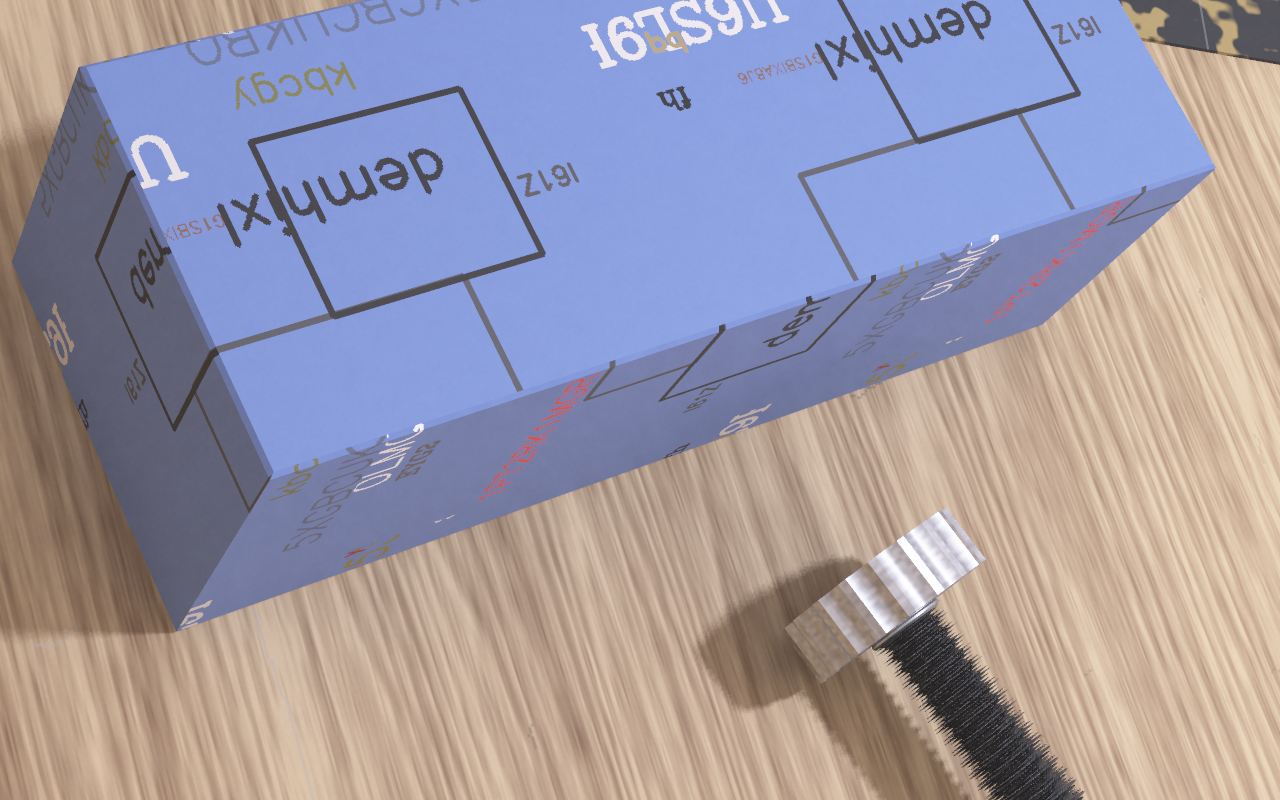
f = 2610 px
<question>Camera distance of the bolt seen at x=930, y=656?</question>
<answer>Estimated at 47.9 cm.</answer>
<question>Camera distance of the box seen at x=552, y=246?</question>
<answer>Estimated at 43.1 cm.</answer>
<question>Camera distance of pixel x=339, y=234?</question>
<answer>Estimated at 41.7 cm.</answer>
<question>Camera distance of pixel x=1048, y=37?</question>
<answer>Estimated at 49.2 cm.</answer>
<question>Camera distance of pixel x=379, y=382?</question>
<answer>Estimated at 40.9 cm.</answer>
